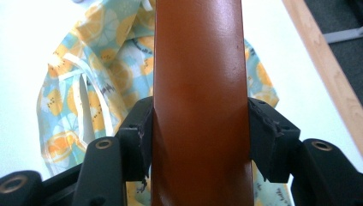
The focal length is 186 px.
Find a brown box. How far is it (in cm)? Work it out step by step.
Location: (198, 103)
Endpoints: (154, 103), (247, 103)
Size in the image = 247 - 154 = 93 px
Actual size ≈ 4.6 cm
Depth = focal length · actual size / size in the image = 186 · 4.6 / 93 = 9.2 cm
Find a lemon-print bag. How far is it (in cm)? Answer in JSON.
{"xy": [85, 106], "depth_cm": 20.7}
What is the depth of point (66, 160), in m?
0.194
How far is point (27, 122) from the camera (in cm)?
20.5
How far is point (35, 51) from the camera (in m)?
0.225
